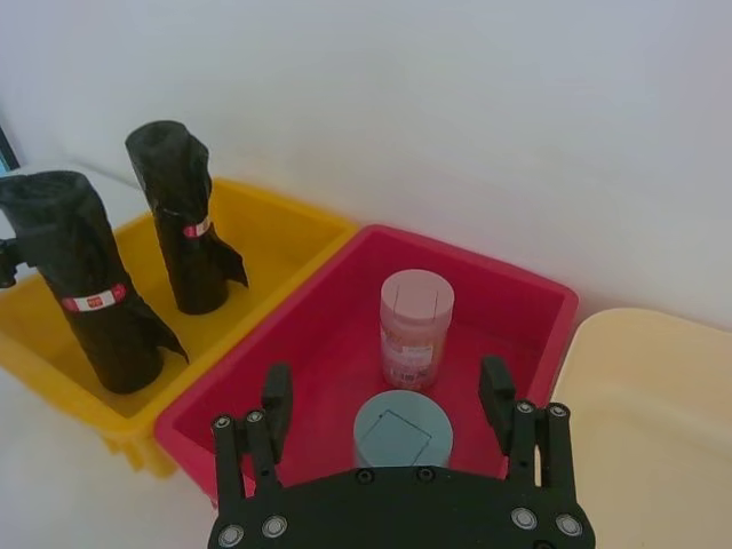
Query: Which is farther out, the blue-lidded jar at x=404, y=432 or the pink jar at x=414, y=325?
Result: the pink jar
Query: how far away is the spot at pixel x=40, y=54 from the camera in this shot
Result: 534 mm
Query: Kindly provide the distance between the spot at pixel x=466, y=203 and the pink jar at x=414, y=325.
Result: 117 mm
